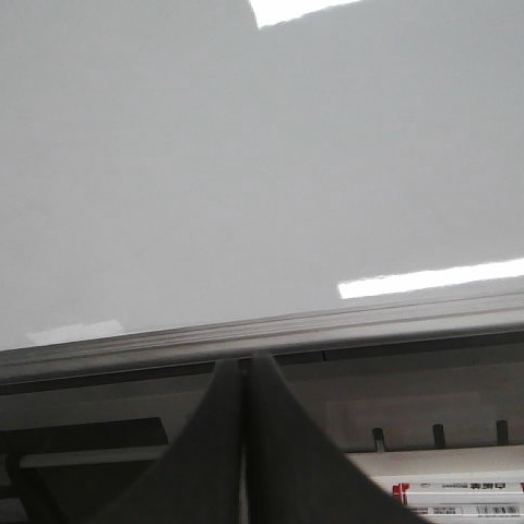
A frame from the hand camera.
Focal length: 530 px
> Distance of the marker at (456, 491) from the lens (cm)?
34.8 cm.
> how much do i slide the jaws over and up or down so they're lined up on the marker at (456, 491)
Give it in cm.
Right 13.7 cm, down 19.7 cm.
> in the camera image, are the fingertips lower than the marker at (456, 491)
No.
